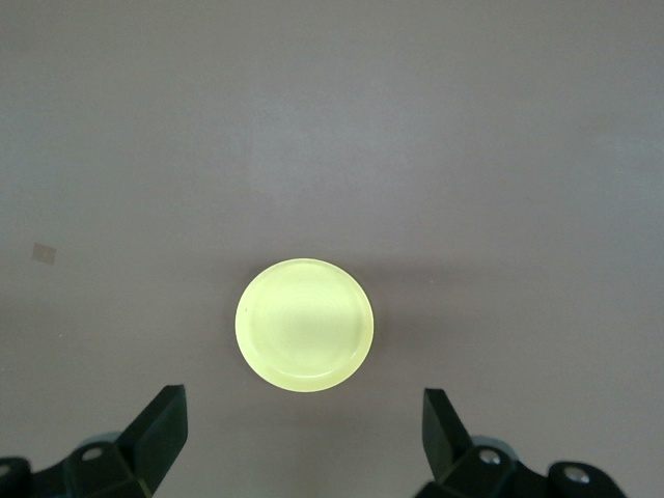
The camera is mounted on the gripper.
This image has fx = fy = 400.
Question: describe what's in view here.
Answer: a pale yellow-green round dish sits on a mostly bare grey surface. two black gripper fingers poke in from the bottom corners, and there's a small faint brownish square mark off to the left.

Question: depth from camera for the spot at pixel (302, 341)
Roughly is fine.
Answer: 0.55m

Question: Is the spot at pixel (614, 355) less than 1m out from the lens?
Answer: yes

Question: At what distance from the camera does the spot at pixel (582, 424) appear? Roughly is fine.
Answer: 0.57m

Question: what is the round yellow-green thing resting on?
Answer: it's resting on a plain grey surface.

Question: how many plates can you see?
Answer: there's just one plate.

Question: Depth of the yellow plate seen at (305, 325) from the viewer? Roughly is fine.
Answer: 0.55m

